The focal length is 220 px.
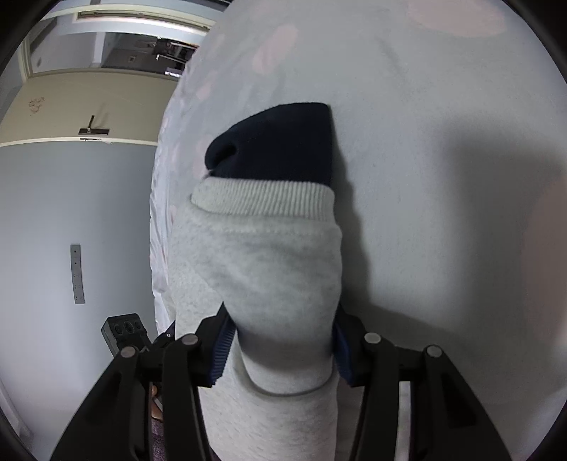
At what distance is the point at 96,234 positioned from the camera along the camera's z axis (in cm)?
115.9

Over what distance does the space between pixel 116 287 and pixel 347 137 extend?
176.1cm

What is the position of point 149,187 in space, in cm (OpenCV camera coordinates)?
(-100.9, -38.1, 142.1)

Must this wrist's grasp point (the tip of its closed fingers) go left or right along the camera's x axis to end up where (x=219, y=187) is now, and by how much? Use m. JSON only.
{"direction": "left", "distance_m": 0.034}

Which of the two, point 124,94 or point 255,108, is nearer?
point 255,108

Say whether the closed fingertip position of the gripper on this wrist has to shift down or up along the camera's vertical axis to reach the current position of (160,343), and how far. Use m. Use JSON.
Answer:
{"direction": "down", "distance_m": 0.097}

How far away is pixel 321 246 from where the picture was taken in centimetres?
9.1

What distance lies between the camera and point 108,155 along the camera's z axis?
1169mm

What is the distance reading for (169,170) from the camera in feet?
1.60

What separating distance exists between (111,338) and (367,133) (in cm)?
37.7

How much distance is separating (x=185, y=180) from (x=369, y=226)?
13.64 inches

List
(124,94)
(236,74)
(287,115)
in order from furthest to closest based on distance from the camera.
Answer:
(124,94), (236,74), (287,115)

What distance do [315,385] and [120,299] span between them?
5.705 feet

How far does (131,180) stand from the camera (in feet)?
4.32

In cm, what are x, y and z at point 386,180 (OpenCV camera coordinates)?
(4.9, -2.6, 9.0)

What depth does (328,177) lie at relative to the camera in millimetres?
109

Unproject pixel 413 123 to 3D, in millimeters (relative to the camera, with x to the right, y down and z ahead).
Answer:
(61, -52, 76)

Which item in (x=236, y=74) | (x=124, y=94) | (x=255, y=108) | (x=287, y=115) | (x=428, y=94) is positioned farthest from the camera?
(x=124, y=94)

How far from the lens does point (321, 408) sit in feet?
0.31

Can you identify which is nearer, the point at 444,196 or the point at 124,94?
the point at 444,196

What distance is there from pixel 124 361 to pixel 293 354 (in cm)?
7.4

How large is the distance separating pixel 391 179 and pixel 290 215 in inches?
1.95

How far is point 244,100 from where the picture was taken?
0.20 metres

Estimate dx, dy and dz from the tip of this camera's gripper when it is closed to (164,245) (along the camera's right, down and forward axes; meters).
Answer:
(-0.316, -0.013, 0.400)

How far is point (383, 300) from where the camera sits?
0.299 ft

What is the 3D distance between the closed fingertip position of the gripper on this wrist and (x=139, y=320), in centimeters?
32.0

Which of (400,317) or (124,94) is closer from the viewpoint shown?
(400,317)
